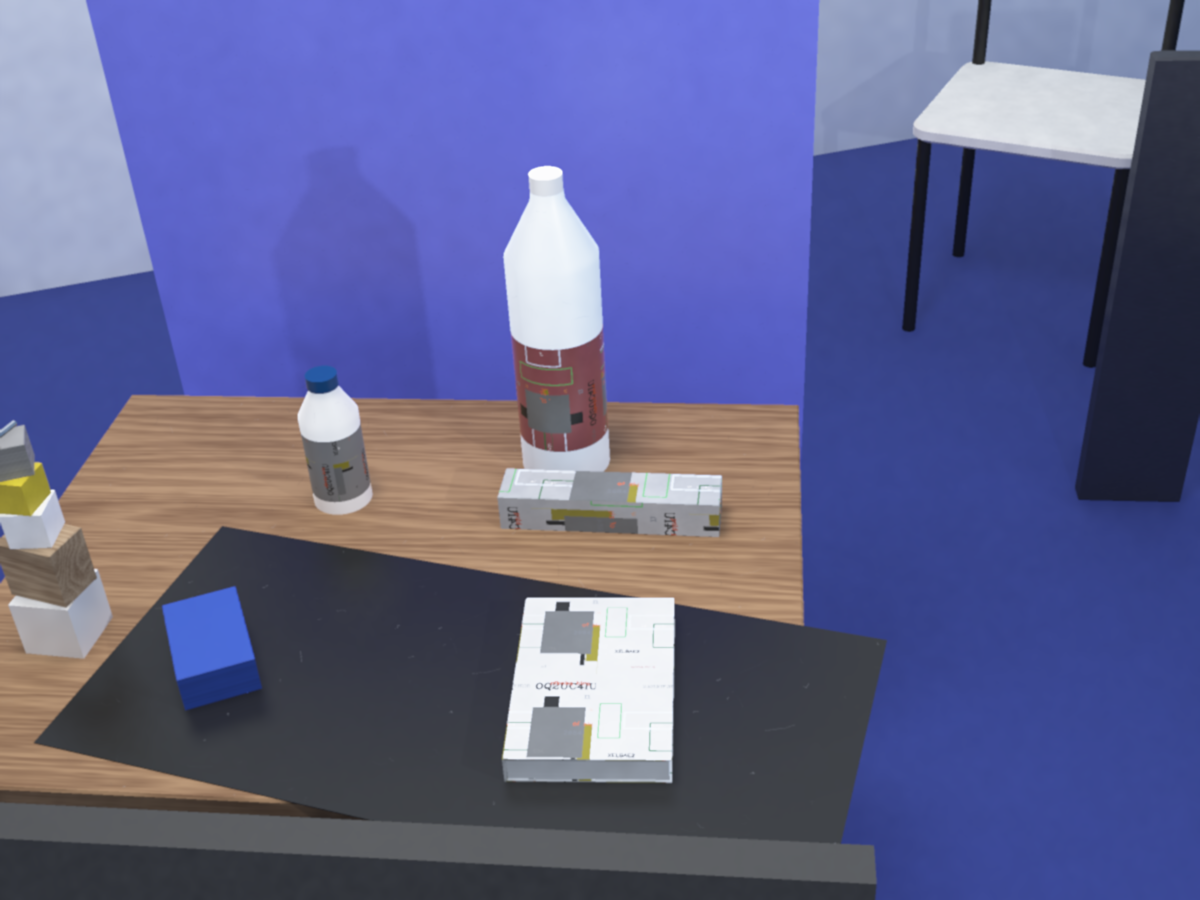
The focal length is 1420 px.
How far back from the box near column 210, row 648 is the point at column 1054, row 319 along the optical axis?
Answer: 188 centimetres
Determine whether the point at column 1055, row 646 is located at a distance greater than 400 centimetres from the camera.
Answer: no
So how far away from us is the block near column 49, row 568 in this picture?
Answer: 117 centimetres
